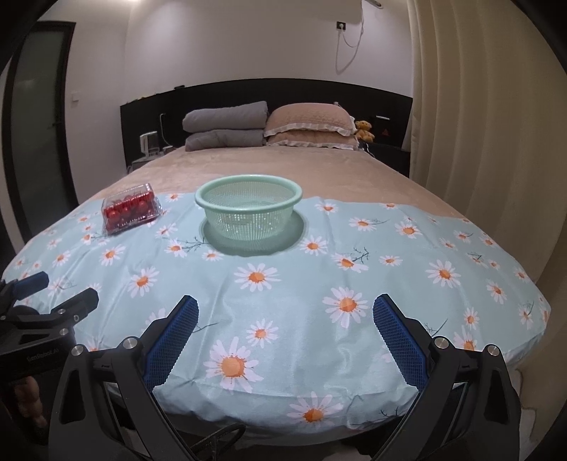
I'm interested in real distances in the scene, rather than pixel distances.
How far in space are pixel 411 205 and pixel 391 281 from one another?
37.1 centimetres

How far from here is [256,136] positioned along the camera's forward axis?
1456 millimetres

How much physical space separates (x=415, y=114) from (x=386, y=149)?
1.391 ft

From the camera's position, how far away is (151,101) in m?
1.617

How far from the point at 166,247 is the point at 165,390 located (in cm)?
26.3

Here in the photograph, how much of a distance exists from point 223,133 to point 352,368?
1592 millimetres

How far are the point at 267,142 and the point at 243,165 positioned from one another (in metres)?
0.742

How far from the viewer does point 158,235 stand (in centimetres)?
40.6

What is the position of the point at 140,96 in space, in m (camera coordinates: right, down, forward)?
(-1.510, -1.477, 1.597)

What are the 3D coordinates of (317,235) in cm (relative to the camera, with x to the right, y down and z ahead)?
(6.7, 0.0, 41.9)

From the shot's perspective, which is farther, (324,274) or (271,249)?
(271,249)

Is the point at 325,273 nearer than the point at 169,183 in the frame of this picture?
Yes

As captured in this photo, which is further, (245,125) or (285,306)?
(245,125)

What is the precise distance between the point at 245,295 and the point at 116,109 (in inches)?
103.32

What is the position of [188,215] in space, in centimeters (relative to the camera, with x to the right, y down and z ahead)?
(-22.1, -4.9, 47.6)

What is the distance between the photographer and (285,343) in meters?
0.227

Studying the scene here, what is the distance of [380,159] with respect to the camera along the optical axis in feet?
5.377

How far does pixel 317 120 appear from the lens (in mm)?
1397

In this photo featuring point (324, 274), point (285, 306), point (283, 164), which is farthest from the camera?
point (283, 164)

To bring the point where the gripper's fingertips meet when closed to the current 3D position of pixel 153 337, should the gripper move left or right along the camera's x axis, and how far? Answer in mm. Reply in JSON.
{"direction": "left", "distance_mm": 53}

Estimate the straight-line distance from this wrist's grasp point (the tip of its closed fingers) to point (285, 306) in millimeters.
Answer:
148

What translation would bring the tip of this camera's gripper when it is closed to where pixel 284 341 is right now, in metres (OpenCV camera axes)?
(0.001, 0.084, 0.100)

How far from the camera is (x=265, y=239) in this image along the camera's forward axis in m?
0.408

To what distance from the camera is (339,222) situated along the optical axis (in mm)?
450

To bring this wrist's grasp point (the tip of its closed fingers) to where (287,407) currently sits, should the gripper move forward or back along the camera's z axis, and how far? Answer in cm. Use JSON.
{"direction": "forward", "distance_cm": 4.3}

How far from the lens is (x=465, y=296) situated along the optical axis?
241mm

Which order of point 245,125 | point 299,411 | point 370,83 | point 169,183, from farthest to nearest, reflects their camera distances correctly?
point 370,83 → point 245,125 → point 169,183 → point 299,411
